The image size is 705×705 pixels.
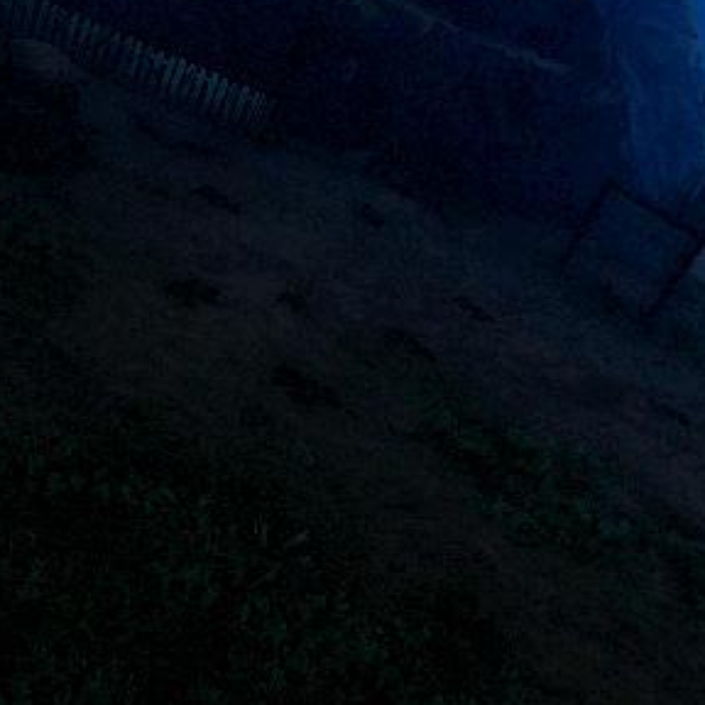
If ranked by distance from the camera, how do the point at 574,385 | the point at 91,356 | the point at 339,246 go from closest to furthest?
the point at 91,356 < the point at 574,385 < the point at 339,246

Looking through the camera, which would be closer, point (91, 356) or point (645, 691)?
point (645, 691)

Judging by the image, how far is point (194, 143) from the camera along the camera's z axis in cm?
1458

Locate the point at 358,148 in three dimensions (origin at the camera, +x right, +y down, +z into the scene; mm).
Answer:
(42, -4855, 18453)

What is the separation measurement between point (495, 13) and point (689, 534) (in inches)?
687

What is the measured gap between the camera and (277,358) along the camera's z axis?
886cm

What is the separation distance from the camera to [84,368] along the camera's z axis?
703 centimetres

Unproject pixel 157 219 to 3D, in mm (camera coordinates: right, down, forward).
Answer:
(-2840, -1935, 10916)

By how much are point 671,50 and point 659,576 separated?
3845cm

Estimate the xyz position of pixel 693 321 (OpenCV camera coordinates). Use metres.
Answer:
(7.55, -0.75, 18.95)

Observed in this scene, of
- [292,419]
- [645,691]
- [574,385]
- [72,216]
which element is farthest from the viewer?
[574,385]

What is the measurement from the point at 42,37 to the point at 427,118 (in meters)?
9.35

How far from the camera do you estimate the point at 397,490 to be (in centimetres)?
765

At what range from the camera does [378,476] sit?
775cm

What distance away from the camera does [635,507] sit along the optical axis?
9.60 metres

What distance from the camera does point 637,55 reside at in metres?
39.0

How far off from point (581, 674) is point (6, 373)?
5289mm

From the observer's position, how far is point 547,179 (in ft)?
74.1

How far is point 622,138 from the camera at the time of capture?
960 inches

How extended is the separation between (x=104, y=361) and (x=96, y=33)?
38.1 feet

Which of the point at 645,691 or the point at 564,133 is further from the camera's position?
the point at 564,133

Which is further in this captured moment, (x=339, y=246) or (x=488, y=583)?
(x=339, y=246)

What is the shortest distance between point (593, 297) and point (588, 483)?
8.95m
